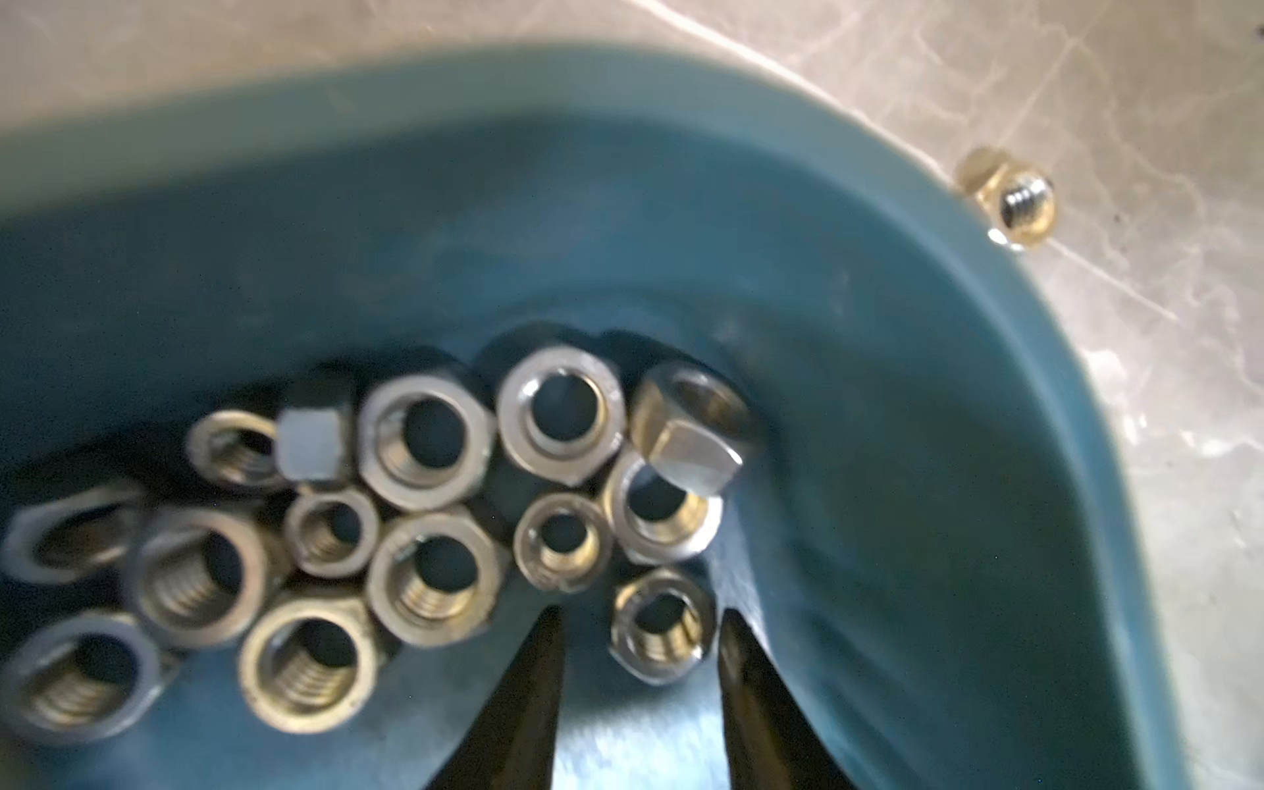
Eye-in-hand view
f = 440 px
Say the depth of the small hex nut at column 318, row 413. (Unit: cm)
That's 7.5 centimeters.
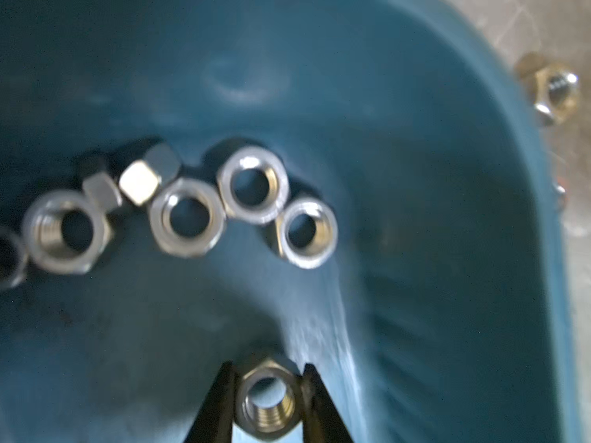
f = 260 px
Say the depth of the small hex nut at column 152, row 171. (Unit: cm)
That's 8.1 centimeters.
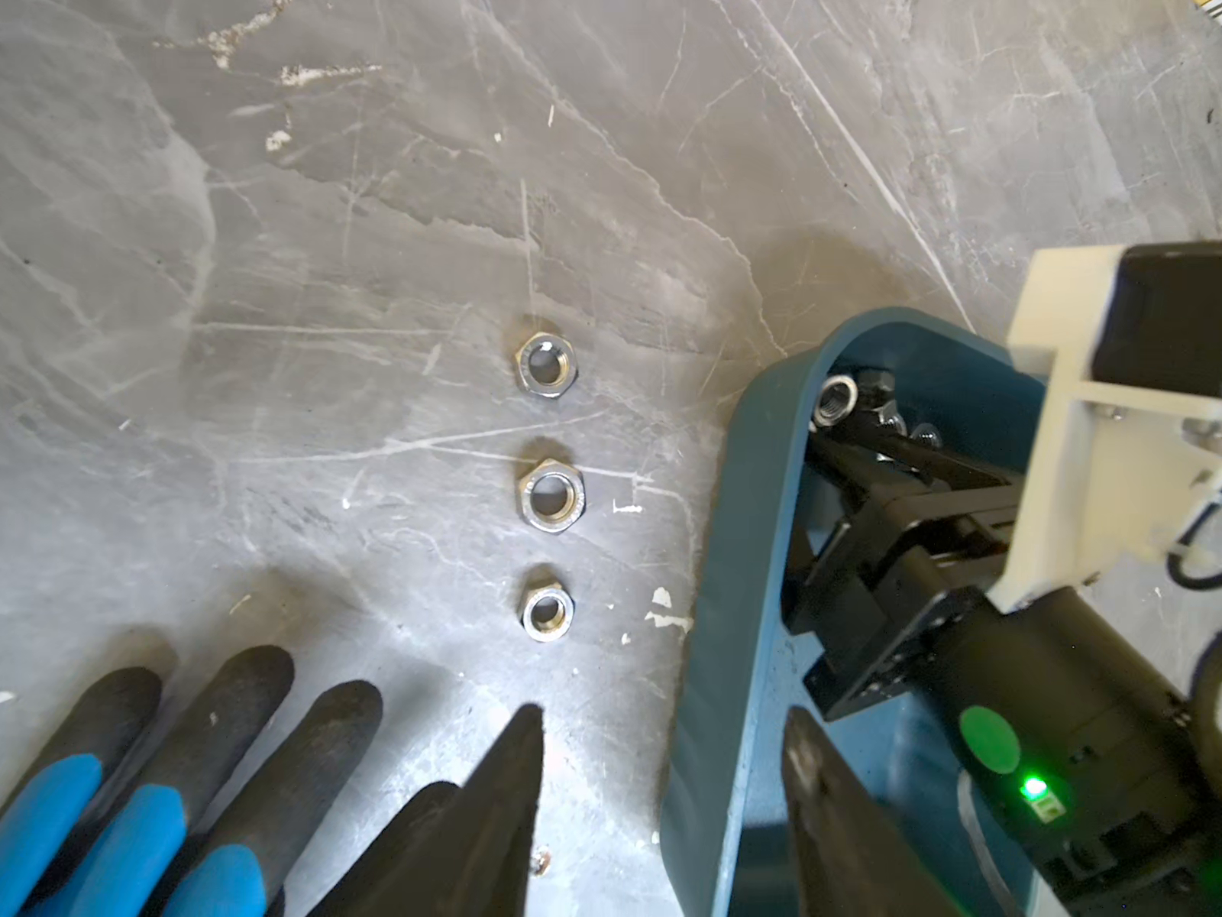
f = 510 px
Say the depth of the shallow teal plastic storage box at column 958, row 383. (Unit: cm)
That's 22.9 centimeters.
